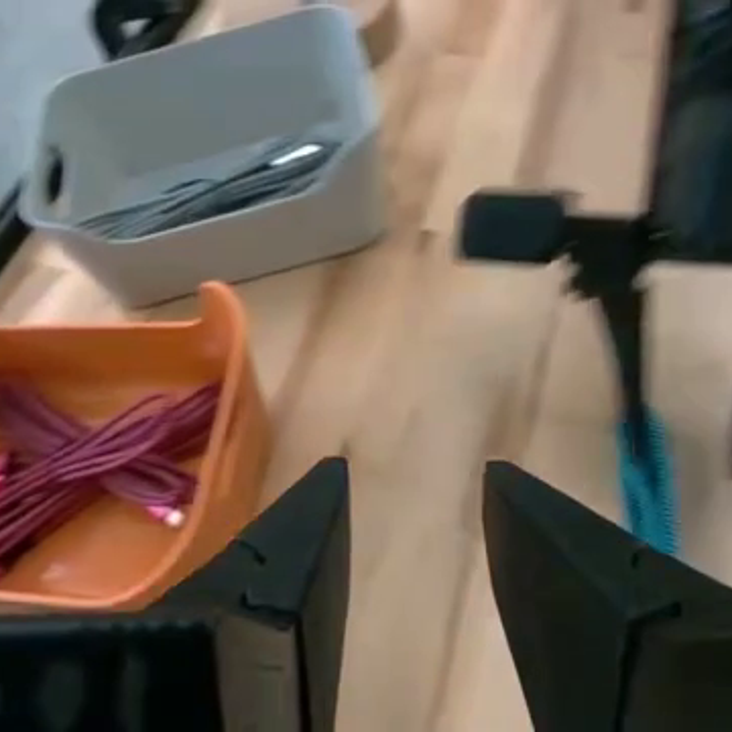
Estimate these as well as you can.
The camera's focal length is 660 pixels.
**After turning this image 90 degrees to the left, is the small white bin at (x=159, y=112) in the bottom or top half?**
bottom

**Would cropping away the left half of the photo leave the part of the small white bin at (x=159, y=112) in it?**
no

